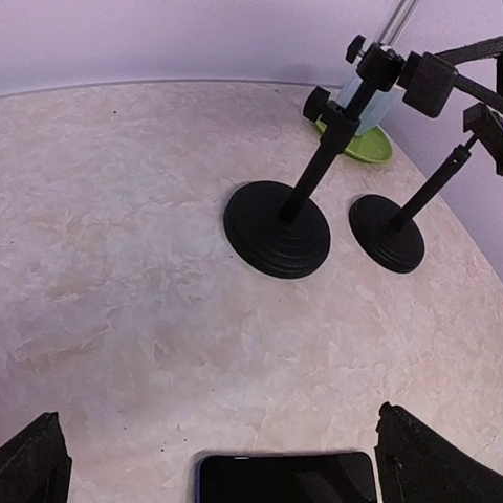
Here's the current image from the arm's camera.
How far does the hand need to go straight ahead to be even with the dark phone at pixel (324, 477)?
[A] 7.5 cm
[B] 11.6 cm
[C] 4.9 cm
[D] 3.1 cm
[A]
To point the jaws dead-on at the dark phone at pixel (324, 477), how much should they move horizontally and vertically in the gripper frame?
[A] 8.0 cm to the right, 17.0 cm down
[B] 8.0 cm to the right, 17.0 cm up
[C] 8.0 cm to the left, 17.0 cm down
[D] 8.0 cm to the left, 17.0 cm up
[A]
